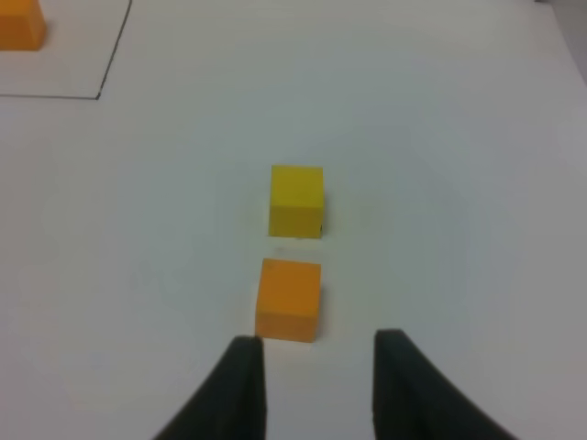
I'd like the distance from the camera to the yellow cube at (296, 202). Report lengths in millimetres. -> Roughly 414 mm.
What distance is there between the orange cube at (288, 300) and the spot at (461, 108), in millimetres? -> Approximately 303 mm.
Can you tell how far the spot at (460, 184) is from the camera, in millimetres? -> Approximately 491 mm.
How far does the orange cube at (288, 300) lie from the point of view of this shot, in millimetres? -> 363 mm or so.
